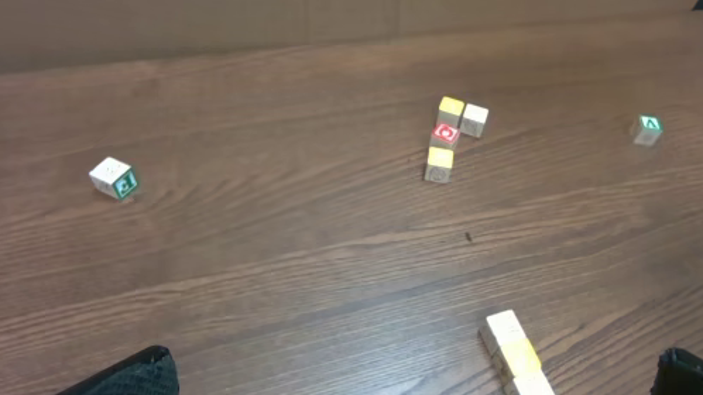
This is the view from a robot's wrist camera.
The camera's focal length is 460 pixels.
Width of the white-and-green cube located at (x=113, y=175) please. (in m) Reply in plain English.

About 0.041 m, judging by the image.

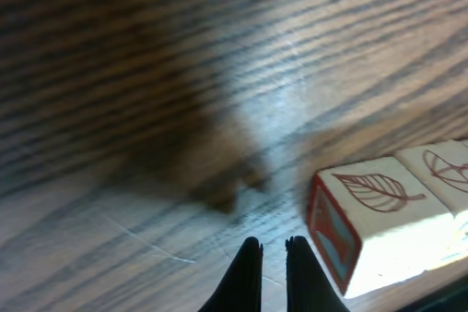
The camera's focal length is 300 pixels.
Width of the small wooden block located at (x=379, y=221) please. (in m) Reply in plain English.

About 0.042 m, judging by the image.

